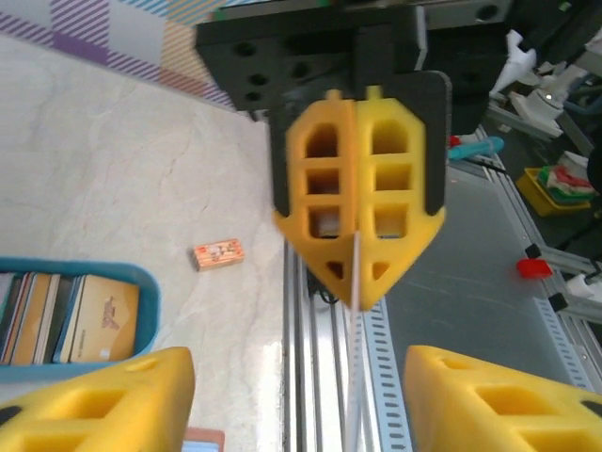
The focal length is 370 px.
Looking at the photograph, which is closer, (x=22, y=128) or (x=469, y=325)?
(x=22, y=128)

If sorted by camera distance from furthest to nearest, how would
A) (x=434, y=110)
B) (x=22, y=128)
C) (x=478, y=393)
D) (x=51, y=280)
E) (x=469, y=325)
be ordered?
1. (x=469, y=325)
2. (x=22, y=128)
3. (x=51, y=280)
4. (x=434, y=110)
5. (x=478, y=393)

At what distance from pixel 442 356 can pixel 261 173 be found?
529 mm

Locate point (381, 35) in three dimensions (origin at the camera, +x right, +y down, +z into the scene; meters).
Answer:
(0.024, -0.053, 0.102)

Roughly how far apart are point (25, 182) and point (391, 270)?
1.552 ft

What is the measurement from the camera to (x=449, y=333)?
1.773ft

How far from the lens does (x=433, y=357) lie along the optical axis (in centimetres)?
8.1

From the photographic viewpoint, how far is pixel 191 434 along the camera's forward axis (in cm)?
33.8

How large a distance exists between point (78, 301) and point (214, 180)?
25.6 cm

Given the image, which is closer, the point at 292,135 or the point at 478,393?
the point at 478,393

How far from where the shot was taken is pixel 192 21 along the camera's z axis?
61.9 centimetres

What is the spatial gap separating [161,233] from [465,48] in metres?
0.41

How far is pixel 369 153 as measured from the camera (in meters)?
0.10

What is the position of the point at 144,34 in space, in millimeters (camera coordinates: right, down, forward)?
(-262, -333, 633)

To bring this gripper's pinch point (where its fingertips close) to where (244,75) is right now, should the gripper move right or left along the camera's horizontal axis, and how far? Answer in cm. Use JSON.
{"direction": "left", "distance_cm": 1.8}

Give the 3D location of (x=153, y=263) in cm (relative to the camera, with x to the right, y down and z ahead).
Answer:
(-16.5, 4.2, 42.9)

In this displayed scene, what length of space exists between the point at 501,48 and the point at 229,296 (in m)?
0.38

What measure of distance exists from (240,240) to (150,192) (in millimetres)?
133

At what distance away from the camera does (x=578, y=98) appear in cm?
381.9

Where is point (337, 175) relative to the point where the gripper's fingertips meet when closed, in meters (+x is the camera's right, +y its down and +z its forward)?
(0.011, -0.050, 0.015)

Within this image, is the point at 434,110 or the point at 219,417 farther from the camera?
the point at 219,417

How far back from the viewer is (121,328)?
35.7 cm

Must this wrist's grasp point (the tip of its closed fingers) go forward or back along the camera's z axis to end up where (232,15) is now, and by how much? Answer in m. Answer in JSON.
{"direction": "forward", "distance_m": 0.021}

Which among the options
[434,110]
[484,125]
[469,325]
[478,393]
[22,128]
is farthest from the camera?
[484,125]

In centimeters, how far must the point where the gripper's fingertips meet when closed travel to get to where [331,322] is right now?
39.5

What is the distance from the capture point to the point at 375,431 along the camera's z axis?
16.09 inches

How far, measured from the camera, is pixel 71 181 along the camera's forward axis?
0.45 meters
